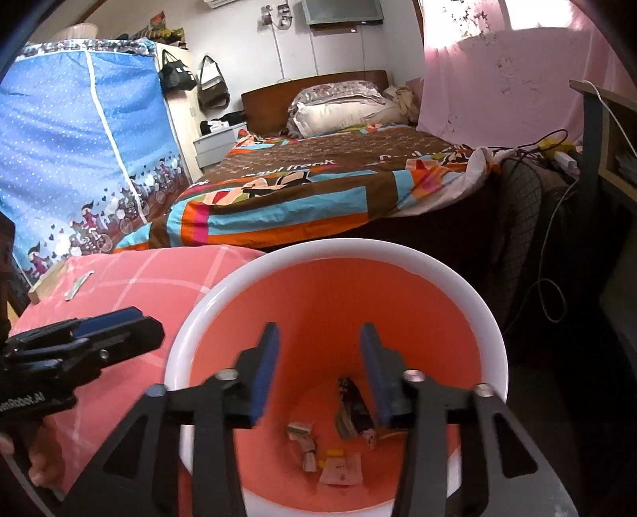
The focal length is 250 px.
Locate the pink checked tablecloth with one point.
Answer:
(131, 286)

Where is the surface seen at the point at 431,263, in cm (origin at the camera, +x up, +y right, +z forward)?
(0.2, 11.1, 21.8)

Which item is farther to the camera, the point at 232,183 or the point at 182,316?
the point at 232,183

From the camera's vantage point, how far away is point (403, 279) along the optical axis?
239 millimetres

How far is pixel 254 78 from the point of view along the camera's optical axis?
183.0 centimetres

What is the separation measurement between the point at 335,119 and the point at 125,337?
185.6 cm

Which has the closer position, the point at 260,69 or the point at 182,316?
the point at 182,316

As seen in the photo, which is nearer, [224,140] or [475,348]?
[475,348]

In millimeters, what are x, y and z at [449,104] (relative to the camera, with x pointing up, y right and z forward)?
(880, 733, 972)

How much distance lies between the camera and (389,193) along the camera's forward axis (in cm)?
51.0

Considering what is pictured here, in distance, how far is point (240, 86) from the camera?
187.1 cm

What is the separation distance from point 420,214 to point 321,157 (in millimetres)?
663

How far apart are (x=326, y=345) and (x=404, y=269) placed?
0.552ft

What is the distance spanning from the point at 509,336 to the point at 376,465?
505 millimetres

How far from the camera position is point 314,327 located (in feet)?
1.03

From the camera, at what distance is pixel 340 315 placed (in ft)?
0.99

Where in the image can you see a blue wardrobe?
(72, 159)

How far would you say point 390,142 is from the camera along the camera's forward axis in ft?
3.47

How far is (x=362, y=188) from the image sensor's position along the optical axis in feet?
1.72

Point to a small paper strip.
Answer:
(79, 283)
